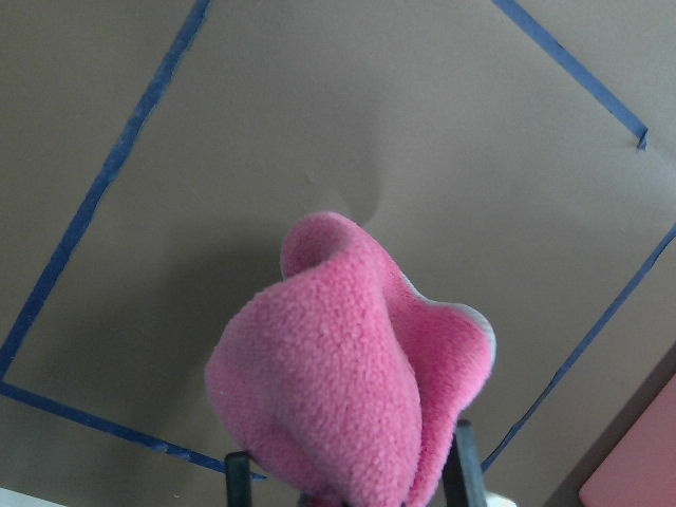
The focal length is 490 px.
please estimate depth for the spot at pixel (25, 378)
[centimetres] Somewhere near 33.0 cm.
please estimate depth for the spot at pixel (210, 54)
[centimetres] Somewhere near 29.0 cm.
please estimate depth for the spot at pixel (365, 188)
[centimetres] Somewhere near 33.9 cm.
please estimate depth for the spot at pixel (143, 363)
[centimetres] Somewhere near 34.6 cm.
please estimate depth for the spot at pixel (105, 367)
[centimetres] Somewhere near 34.1 cm.
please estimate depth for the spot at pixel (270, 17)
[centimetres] Somewhere near 29.0 cm.
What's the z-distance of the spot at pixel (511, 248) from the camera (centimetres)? The spot at pixel (511, 248) sits about 38.0 cm away.
